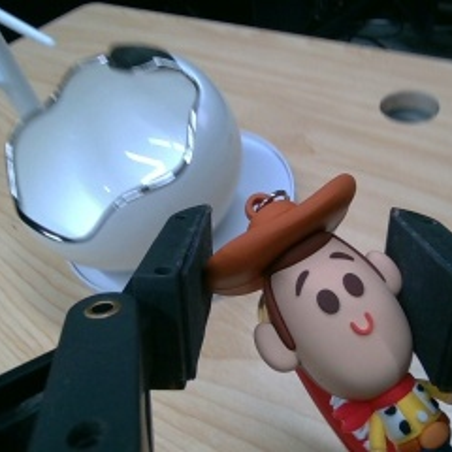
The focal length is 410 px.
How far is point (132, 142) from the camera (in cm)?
28.3
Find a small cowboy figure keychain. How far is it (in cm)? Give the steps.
Position in the image: (332, 334)
Opposite edges: (269, 363), (395, 301)
Apparent span = √((395 − 269)² + (363 − 301)²) = 140 px
Actual span ≈ 3.1 cm
Depth = focal length × actual span / apparent span = 410 × 3.1 / 140 = 9.1 cm
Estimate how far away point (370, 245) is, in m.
0.260
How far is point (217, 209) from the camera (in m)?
0.222
